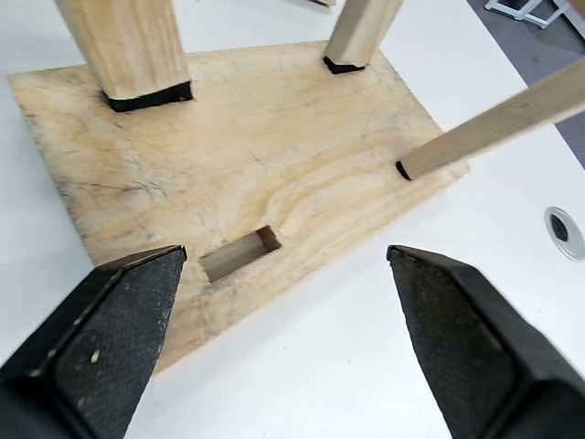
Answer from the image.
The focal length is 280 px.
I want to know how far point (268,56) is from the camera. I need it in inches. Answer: 7.7
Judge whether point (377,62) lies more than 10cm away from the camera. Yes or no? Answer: yes
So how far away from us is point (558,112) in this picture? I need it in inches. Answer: 5.0
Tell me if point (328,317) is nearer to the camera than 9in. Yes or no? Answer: yes
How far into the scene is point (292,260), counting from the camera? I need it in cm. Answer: 14.6
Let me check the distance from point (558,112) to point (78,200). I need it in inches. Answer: 8.6
